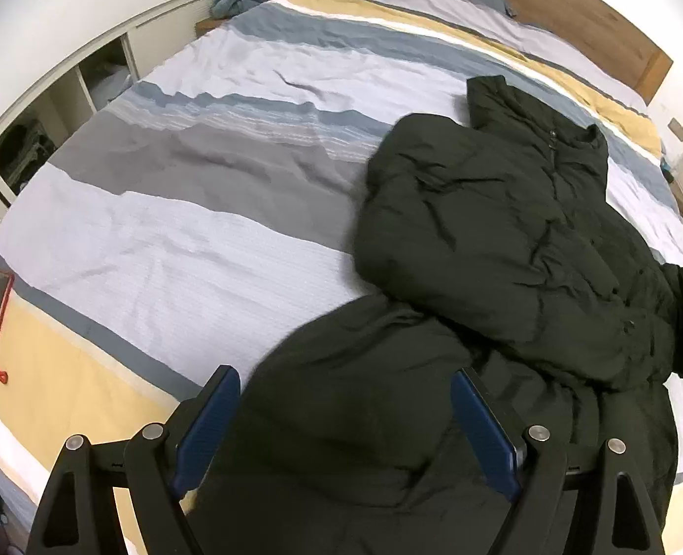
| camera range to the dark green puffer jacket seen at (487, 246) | 22.0 cm |
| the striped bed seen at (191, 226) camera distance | 30.7 cm |
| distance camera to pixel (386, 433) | 18.0 cm |
